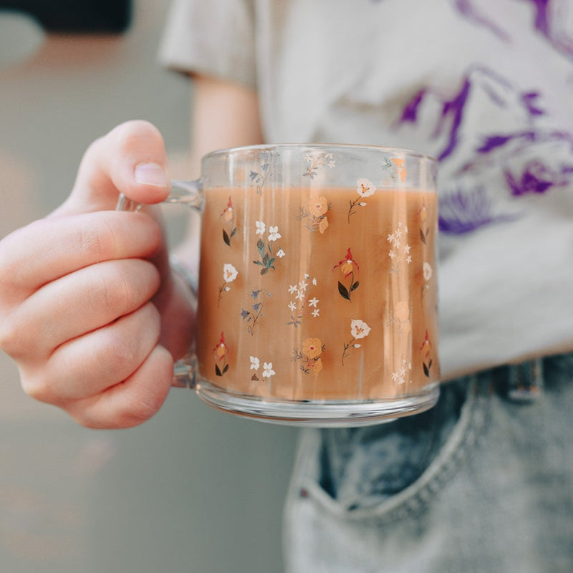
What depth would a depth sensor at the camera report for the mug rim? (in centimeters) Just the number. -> 28.8
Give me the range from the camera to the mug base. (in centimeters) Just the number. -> 28.9
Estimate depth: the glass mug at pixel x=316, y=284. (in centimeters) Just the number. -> 28.9
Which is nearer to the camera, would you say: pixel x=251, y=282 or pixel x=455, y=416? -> pixel x=251, y=282
